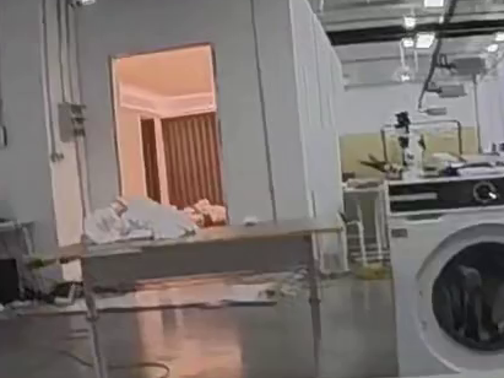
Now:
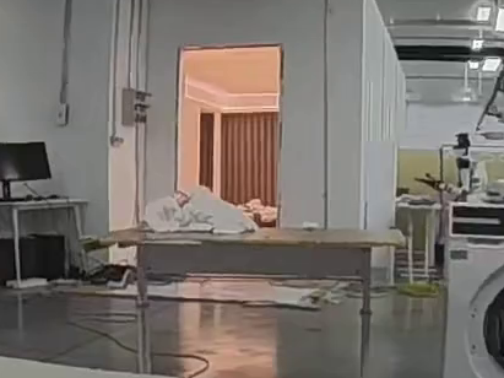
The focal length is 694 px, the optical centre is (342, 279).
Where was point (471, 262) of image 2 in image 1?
[412, 239]
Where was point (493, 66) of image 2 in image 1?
[428, 42]
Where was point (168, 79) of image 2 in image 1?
[102, 89]
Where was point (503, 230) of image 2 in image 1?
[441, 203]
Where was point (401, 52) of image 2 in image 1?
[333, 37]
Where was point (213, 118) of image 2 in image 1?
[153, 124]
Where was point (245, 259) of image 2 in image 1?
[188, 261]
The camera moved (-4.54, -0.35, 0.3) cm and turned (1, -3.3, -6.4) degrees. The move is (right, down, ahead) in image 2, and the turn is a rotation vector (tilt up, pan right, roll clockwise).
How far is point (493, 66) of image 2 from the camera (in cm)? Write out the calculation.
Same point in image 1: (428, 42)
Lens distortion: too large to triangulate
Depth by eye: about 794.7 cm
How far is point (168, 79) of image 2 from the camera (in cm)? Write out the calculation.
Same point in image 1: (102, 89)
Lens distortion: too large to triangulate
Depth by eye: about 711.0 cm
